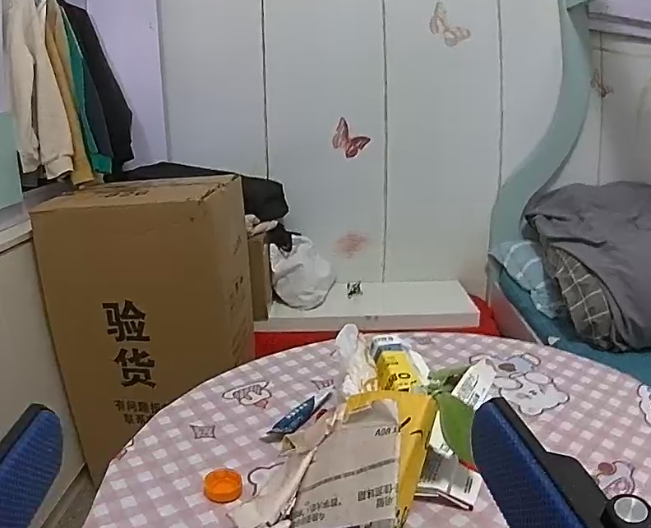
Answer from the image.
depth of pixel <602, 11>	1.40 metres
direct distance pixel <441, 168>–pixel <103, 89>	1.09 metres
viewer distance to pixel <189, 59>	1.54 metres
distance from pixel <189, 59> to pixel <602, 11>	1.43 metres
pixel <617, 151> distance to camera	1.57 metres
